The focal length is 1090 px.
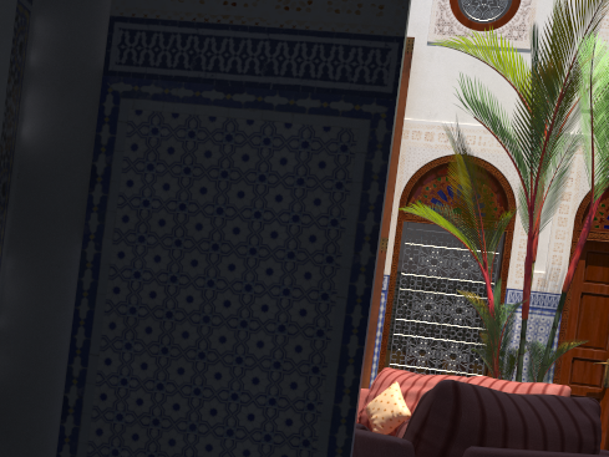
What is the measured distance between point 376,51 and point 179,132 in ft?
1.08

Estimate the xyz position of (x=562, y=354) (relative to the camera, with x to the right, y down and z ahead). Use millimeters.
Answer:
(1289, 640, 5620)

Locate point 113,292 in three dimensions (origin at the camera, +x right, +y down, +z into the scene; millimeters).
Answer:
(-306, 101, 1741)

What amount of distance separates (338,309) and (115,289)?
0.36 metres

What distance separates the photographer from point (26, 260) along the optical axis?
177 cm

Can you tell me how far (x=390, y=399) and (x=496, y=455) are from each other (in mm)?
2981

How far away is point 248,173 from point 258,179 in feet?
0.06

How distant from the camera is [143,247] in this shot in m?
1.75

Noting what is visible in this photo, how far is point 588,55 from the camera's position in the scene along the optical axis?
229 inches

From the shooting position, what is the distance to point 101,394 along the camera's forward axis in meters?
1.72

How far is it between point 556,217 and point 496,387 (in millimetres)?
1663

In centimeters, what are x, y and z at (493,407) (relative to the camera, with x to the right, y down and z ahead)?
(41, 39, 237)

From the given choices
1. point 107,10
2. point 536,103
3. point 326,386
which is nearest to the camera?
point 326,386

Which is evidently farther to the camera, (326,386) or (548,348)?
(548,348)

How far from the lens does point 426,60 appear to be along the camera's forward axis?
6.47 meters

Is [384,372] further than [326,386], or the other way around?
[384,372]

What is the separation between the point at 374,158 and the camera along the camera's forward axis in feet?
5.70

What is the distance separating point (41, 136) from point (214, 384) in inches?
19.7

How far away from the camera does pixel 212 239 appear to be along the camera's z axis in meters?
1.74

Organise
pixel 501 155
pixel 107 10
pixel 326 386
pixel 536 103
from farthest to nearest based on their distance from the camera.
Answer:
pixel 501 155 > pixel 536 103 > pixel 107 10 > pixel 326 386

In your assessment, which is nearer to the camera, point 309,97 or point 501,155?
point 309,97

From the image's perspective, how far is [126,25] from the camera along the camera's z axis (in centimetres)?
179

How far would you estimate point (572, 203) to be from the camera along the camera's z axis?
631 centimetres
